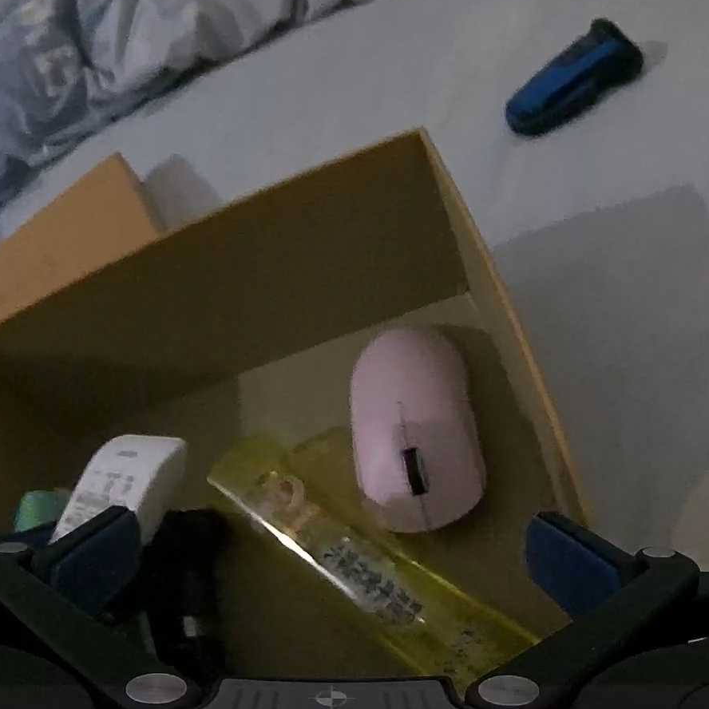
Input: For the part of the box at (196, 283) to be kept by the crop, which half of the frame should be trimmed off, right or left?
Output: right
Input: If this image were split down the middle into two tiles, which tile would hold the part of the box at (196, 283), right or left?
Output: left
